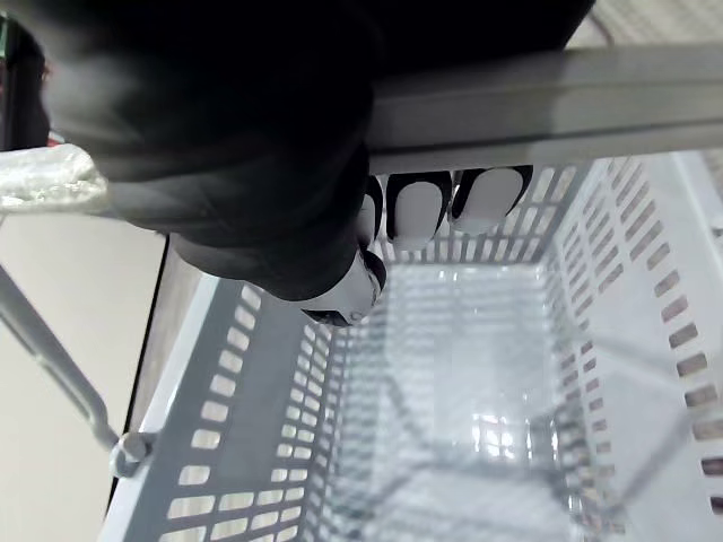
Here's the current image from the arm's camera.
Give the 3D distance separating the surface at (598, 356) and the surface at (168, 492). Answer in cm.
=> 29.4 cm
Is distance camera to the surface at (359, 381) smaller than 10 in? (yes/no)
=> No
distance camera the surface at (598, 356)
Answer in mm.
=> 257 mm
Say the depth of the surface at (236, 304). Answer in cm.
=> 22.3 cm
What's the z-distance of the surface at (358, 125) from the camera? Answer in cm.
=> 5.0 cm
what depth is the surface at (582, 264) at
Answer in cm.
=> 27.1 cm
